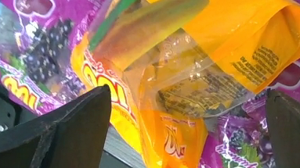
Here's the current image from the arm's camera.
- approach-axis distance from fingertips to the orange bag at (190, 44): 3.2 cm
